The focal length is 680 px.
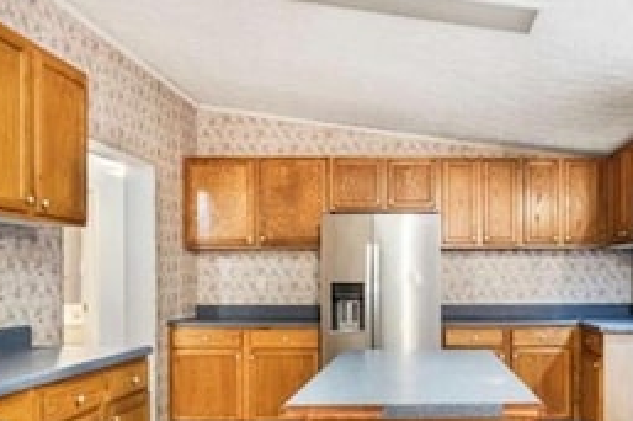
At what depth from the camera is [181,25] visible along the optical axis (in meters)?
3.94

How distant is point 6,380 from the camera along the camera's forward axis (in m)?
2.30

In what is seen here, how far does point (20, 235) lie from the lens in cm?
335

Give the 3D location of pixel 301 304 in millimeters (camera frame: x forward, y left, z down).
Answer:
(5621, 90, 786)

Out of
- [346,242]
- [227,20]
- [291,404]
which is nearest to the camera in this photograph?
[291,404]

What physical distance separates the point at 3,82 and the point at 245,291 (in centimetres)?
322

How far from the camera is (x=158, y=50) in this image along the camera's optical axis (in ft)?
14.7

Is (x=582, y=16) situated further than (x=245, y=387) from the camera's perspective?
No

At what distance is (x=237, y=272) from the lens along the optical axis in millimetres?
5745

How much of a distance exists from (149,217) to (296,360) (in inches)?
57.0

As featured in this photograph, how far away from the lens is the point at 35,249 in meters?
3.46

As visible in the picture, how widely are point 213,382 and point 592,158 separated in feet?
11.2

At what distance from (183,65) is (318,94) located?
887 mm

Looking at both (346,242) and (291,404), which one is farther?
(346,242)

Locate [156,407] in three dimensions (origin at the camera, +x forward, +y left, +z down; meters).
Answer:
(4.83, 1.07, 1.38)

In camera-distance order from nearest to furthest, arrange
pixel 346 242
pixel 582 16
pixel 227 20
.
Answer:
pixel 582 16, pixel 227 20, pixel 346 242

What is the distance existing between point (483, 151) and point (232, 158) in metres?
2.01

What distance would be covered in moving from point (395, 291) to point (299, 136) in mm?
1595

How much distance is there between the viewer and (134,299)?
16.0 ft

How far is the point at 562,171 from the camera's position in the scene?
5.24 m

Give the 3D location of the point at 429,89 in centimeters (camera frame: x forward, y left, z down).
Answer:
(430, -74, -74)

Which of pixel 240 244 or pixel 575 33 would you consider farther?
pixel 240 244

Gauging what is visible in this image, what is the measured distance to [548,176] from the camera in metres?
5.25
